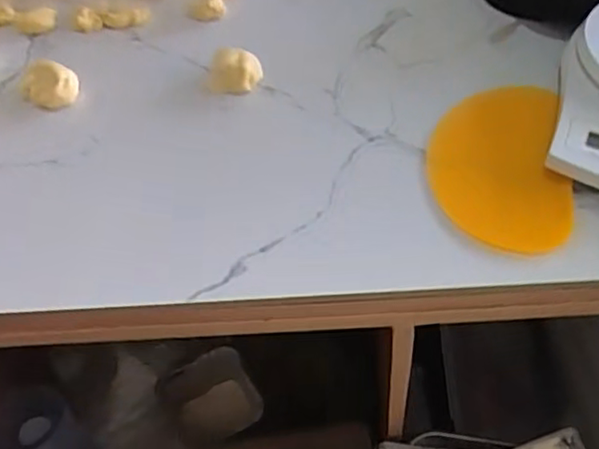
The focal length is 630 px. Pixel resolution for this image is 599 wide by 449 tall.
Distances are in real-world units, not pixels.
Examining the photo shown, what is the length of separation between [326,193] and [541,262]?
0.15m

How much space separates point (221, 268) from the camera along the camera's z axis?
1.368 feet

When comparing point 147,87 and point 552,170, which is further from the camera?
point 147,87

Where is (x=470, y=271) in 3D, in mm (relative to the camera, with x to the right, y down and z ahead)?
(110, 30, 395)

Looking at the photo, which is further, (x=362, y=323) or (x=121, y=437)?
(x=121, y=437)

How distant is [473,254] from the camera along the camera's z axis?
40.8cm

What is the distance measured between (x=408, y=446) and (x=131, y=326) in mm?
334

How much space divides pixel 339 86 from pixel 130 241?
0.660 feet

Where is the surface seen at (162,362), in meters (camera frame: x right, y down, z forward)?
(-0.195, 0.201, 0.933)

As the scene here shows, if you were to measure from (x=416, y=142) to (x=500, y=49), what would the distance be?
0.13 m

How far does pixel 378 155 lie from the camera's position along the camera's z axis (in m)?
0.47

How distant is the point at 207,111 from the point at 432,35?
20.0 cm

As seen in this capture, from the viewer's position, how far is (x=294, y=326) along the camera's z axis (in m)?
0.43

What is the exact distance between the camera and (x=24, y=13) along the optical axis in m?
0.57

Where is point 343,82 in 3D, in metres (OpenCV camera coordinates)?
(0.036, -0.114, 0.512)

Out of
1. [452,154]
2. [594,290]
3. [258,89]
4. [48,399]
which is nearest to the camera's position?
[594,290]

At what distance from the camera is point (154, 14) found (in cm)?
58.2

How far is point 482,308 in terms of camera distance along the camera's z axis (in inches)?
16.17

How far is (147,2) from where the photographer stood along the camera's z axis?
0.58 metres

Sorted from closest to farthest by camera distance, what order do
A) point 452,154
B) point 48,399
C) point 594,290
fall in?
point 594,290 < point 452,154 < point 48,399

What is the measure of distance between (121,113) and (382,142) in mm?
208

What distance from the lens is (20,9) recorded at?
0.57 meters

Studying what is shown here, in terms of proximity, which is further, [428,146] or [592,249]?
[428,146]
